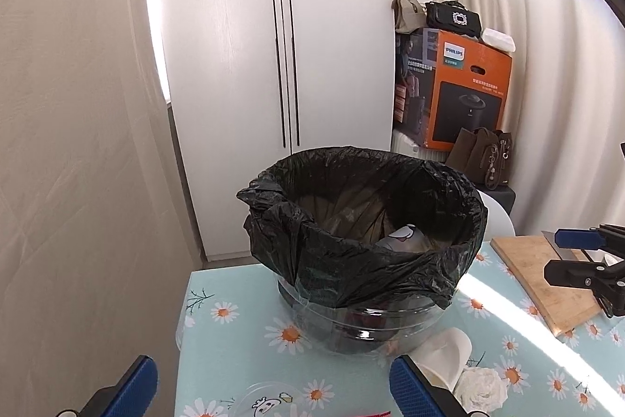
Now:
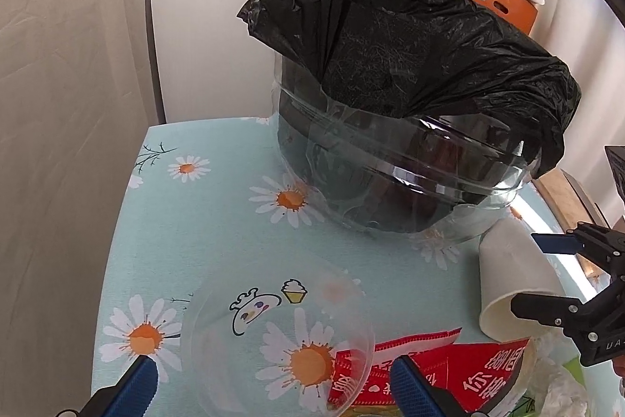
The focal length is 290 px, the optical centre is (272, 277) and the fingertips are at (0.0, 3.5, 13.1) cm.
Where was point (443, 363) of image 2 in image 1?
out of view
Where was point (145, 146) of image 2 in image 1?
[191, 290]
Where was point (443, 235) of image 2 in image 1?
[397, 347]
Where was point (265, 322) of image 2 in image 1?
[274, 413]
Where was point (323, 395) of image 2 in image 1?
out of view
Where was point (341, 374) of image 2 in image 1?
out of view
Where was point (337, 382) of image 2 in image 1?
out of view
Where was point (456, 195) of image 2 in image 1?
[385, 335]
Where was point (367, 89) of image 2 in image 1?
[316, 293]
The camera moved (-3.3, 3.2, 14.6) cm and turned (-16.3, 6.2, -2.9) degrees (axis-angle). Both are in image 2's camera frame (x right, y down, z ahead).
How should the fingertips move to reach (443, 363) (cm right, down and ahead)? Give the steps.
In image 1: out of view, so can't triangulate
Depth: about 13.3 cm
Right of the camera: about 9.3 cm
Down from the camera: about 4.6 cm
Offset = (right, down, depth) - fingertips = (9.3, 4.6, 13.3) - (0.0, 3.5, 13.1) = (9.3, 1.1, 0.2) cm
If I closed now, would that point be between the fingertips? no
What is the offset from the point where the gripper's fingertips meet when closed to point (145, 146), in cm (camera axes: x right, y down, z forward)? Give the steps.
In image 1: (191, 290)
Lens distortion: too large to triangulate
Depth: about 26.8 cm
Right of the camera: about -13.8 cm
Down from the camera: about -14.2 cm
Offset = (right, down, depth) - fingertips = (-13.8, -14.2, 26.8) - (0.0, 3.5, 13.1) = (-13.8, -17.7, 13.7) cm
If I closed now, would that point be between the fingertips? no
